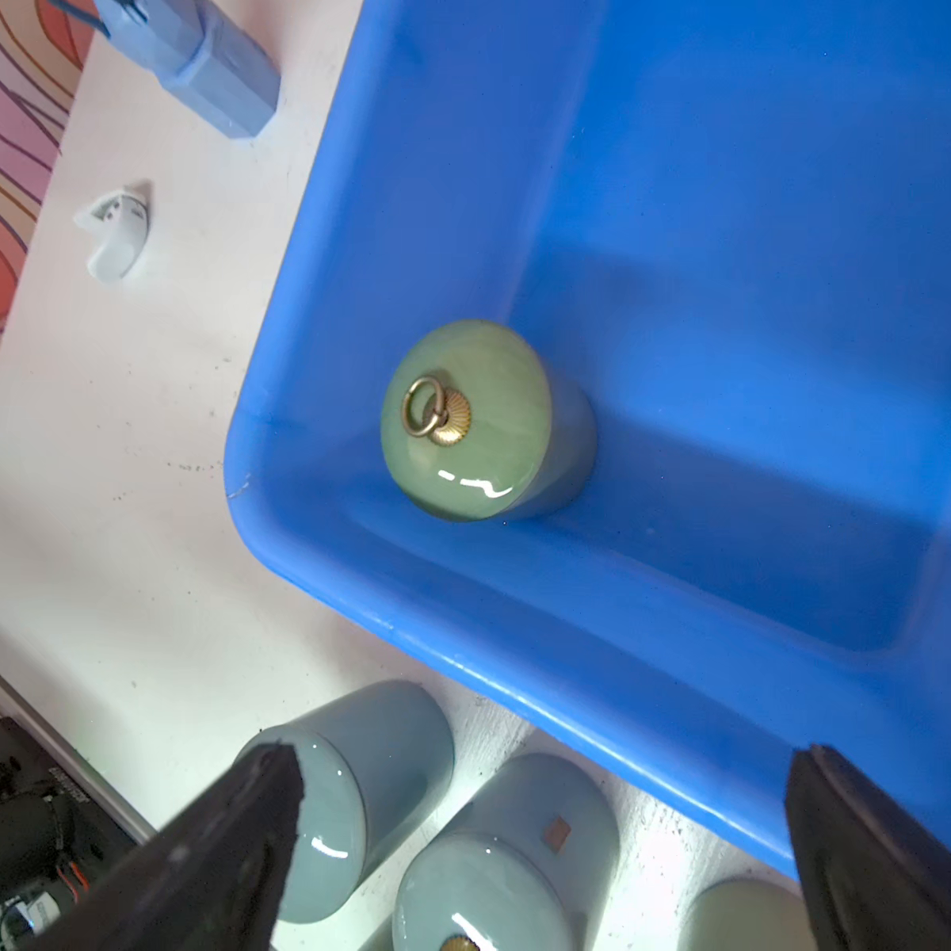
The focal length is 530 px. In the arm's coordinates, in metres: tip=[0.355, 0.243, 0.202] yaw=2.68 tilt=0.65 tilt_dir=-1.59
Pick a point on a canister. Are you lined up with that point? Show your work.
Canister: pixel (468, 421)
Where the gripper would land if lowered straight down: (637, 669)
Gap right in the picture ≈ -0.067 m
Gap up in the picture ≈ 0.084 m
Picture right, in the arm's axes = (cos(yaw), sin(yaw)) = (cos(2.68), sin(2.68)) = (-0.895, 0.445)
Picture up, in the arm's axes = (-sin(yaw), cos(yaw)) = (-0.445, -0.895)
Move = gap right × picture right + gap up × picture up = -0.067 × (-0.895, 0.445) + 0.084 × (-0.445, -0.895) = (0.023, -0.105) m
Target = tip + move = (0.355, 0.243) + (0.023, -0.105) = (0.378, 0.138) m
Length of the move = √(0.023² + (-0.105)²) = 0.107 m
Lined up (within 0.02 m)? 0.107 ≥ 0.02, so no
